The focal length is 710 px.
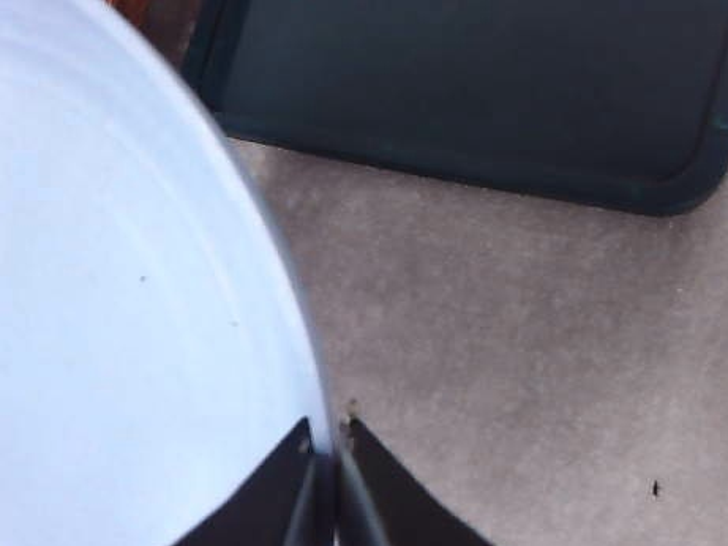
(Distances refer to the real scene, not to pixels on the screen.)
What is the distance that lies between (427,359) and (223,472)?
0.171m

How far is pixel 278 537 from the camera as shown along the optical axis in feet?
0.283

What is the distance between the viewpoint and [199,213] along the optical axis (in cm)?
14.2

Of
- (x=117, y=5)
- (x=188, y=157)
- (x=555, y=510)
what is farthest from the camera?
(x=117, y=5)

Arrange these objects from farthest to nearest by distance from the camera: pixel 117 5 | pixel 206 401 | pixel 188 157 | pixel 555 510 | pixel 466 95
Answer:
pixel 117 5 → pixel 466 95 → pixel 555 510 → pixel 206 401 → pixel 188 157

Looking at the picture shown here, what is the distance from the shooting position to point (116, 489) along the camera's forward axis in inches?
6.89

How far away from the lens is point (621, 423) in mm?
288

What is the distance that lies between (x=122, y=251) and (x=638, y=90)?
243mm

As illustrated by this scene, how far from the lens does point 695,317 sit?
289 millimetres

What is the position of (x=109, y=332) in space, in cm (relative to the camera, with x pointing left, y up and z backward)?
(6.0, -1.4, -16.5)

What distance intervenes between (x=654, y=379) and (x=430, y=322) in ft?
0.307

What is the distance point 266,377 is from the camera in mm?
146

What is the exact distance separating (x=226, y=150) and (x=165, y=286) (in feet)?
0.166

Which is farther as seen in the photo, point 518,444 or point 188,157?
point 518,444

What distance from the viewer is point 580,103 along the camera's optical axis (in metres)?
0.319

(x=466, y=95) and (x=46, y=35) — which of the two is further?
(x=466, y=95)

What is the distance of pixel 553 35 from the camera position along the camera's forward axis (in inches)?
12.99

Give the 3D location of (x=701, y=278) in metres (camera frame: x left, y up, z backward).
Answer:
(-0.134, -0.002, -0.292)

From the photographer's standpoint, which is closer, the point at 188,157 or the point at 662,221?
the point at 188,157

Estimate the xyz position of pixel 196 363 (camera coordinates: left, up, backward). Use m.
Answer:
(0.037, -0.020, -0.156)

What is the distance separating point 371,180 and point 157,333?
201 mm

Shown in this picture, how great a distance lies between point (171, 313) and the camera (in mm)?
156

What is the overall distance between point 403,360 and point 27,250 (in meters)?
0.189
